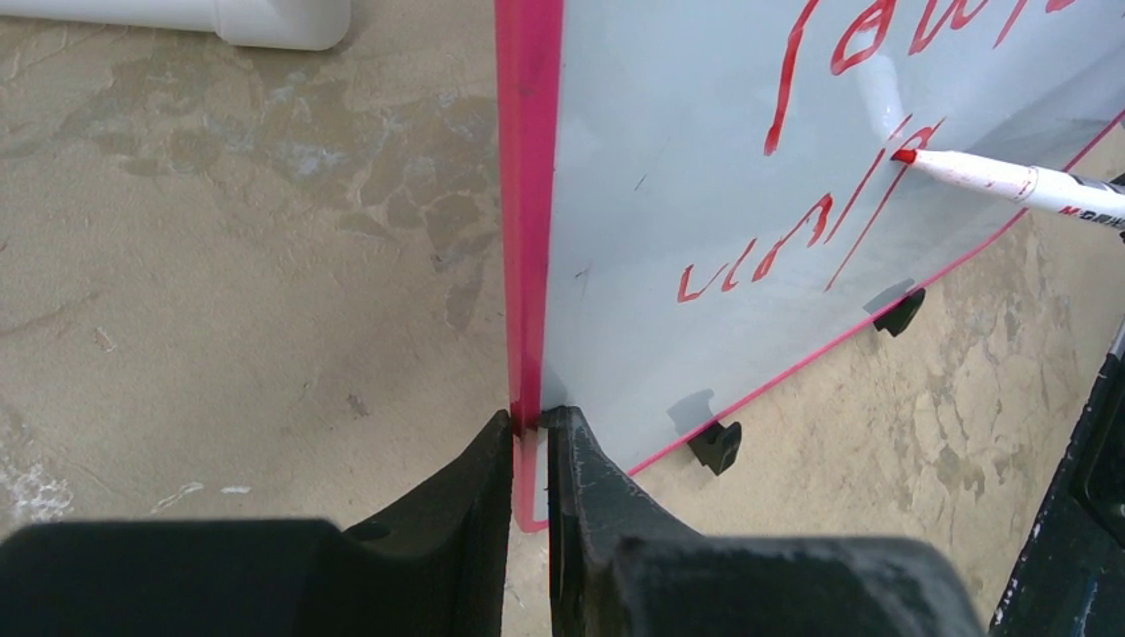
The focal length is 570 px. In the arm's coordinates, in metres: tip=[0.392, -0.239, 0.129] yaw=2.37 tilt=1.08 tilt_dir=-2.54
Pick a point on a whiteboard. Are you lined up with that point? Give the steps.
Whiteboard: pixel (725, 228)
Spot straight below the gripper: (540, 416)
Gap right in the picture ~ 0.026 m
Gap up in the picture ~ 0.038 m
Picture right, in the arm's axes = (cos(yaw), sin(yaw)) = (cos(2.37), sin(2.37)) = (-0.717, 0.697)
Picture up, in the arm's axes = (-sin(yaw), cos(yaw)) = (-0.697, -0.717)
Move = gap right * picture right + gap up * picture up = 0.026 * (-0.717, 0.697) + 0.038 * (-0.697, -0.717) = (-0.045, -0.009) m
New position = tip + move = (0.392, -0.239) + (-0.045, -0.009) = (0.347, -0.248) m
Distance to move = sqrt((-0.045)**2 + (-0.009)**2) = 0.046 m
Lined up (within 0.02 m)? 0.046 >= 0.02, so no
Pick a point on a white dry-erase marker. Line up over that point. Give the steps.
White dry-erase marker: pixel (1044, 189)
Spot straight below the gripper: (540, 416)
Gap right in the picture ~ 0.123 m
Gap up in the picture ~ 0.060 m
Picture right, in the arm's axes = (cos(yaw), sin(yaw)) = (cos(2.37), sin(2.37)) = (-0.717, 0.697)
Picture up, in the arm's axes = (-sin(yaw), cos(yaw)) = (-0.697, -0.717)
Move = gap right * picture right + gap up * picture up = 0.123 * (-0.717, 0.697) + 0.060 * (-0.697, -0.717) = (-0.130, 0.043) m
New position = tip + move = (0.392, -0.239) + (-0.130, 0.043) = (0.262, -0.196) m
Distance to move = sqrt((-0.130)**2 + 0.043**2) = 0.137 m
Lined up before the move (within 0.02 m)? 0.137 >= 0.02, so no
